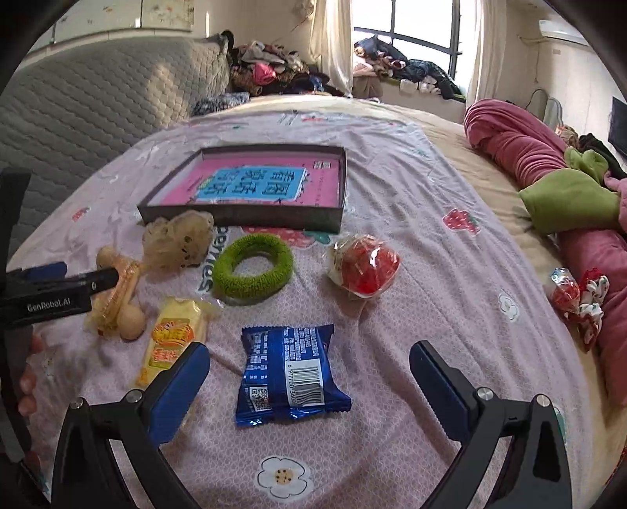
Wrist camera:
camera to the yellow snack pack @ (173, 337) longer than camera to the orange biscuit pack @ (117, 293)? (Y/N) N
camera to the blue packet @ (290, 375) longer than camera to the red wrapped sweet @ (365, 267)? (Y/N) N
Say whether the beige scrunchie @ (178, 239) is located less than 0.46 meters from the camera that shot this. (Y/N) Y
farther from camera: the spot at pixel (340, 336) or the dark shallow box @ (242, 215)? dark shallow box @ (242, 215)
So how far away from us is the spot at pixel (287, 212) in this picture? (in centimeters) 27.4
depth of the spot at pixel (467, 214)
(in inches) 12.4
